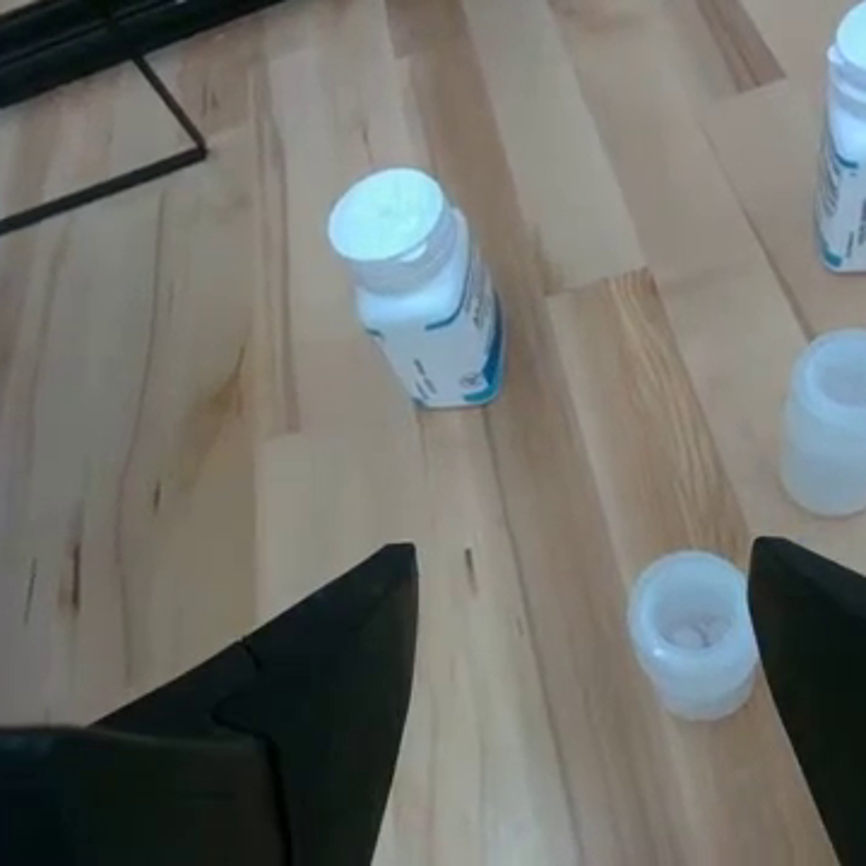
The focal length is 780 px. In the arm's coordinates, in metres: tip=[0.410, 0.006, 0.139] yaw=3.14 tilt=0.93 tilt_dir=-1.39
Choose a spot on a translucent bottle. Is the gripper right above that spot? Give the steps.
Translucent bottle: at (698, 631)
Spot straight below the gripper: (668, 759)
Offset right in the picture ≈ 0.014 m
Offset up in the picture ≈ 0.019 m
Picture right, in the arm's axes = (cos(yaw), sin(yaw)) = (cos(3.14), sin(3.14)) = (-1.000, 0.002)
Picture up, in the arm's axes = (-sin(yaw), cos(yaw)) = (-0.002, -1.000)
Move = offset right × picture right + offset up × picture up = 0.014 × (-1.000, 0.002) + 0.019 × (-0.002, -1.000) = (-0.014, -0.019) m
New position = tip + move = (0.410, 0.006) + (-0.014, -0.019) = (0.396, -0.013) m
Length of the move = √((-0.014)² + (-0.019)²) = 0.024 m
Lined up (within 0.02 m)? 0.024 ≥ 0.02, so no
